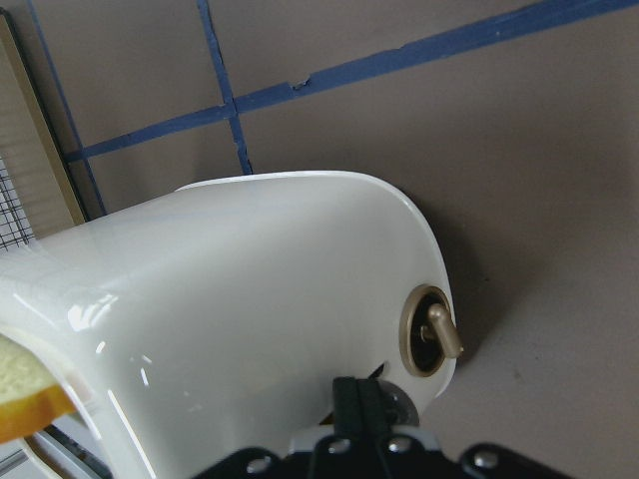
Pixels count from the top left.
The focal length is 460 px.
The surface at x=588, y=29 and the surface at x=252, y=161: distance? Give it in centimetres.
19.9
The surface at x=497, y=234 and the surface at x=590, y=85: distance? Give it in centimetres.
7.1
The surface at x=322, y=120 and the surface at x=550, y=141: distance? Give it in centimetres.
11.7
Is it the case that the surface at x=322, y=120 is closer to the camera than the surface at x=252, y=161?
Yes
